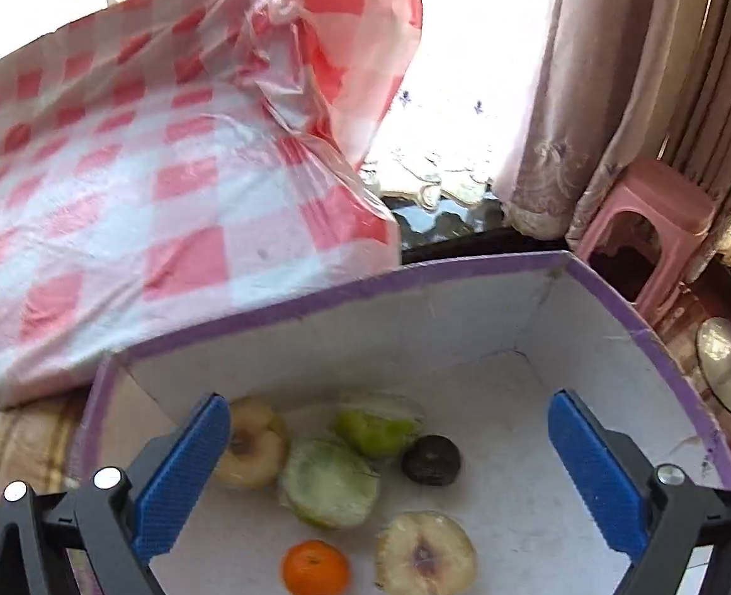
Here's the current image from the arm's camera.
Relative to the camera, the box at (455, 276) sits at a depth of 23 cm.
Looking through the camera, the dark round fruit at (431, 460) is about 24 cm away.
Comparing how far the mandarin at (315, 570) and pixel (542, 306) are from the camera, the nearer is the mandarin at (315, 570).
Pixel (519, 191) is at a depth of 104 cm.
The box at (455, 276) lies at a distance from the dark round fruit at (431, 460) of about 12 cm.
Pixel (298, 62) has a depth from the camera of 30 cm.
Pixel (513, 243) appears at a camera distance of 119 cm.
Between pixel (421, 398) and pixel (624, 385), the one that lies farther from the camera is pixel (421, 398).
